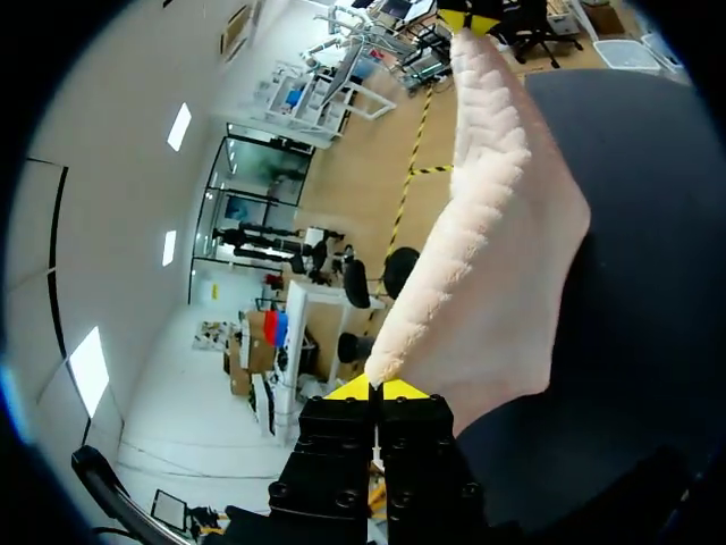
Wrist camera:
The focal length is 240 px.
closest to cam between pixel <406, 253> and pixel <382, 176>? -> pixel <406, 253>
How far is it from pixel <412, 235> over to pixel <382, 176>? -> 0.78 m
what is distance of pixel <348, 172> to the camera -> 2.72 m
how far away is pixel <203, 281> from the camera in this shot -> 3.65 m
